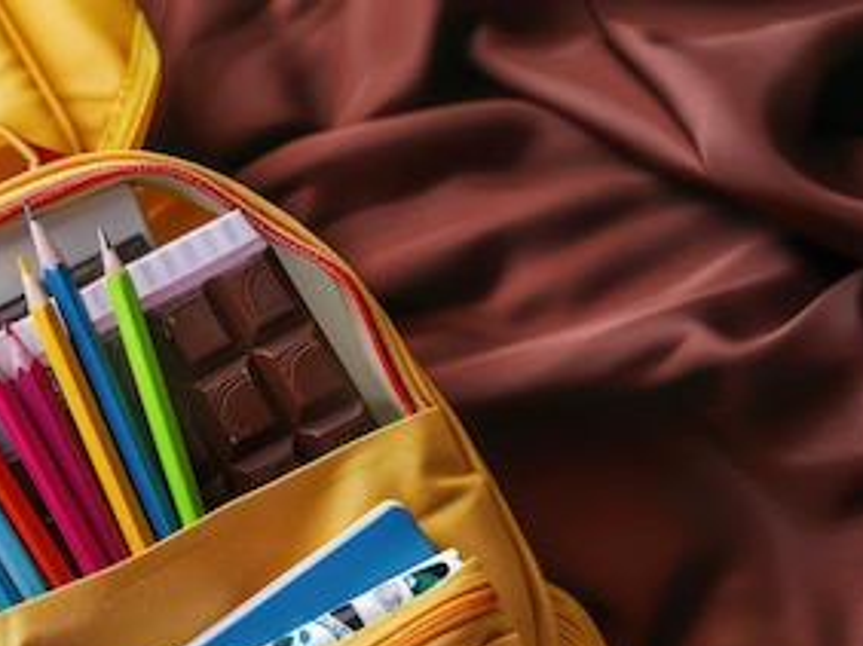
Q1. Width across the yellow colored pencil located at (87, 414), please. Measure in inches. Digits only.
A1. 0.3

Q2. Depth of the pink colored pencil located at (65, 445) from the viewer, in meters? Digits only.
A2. 0.848

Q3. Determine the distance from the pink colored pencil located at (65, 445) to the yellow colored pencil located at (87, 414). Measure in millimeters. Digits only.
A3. 16

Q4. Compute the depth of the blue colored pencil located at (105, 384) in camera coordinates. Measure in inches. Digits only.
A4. 33.1

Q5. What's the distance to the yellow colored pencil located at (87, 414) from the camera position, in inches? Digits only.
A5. 33.0

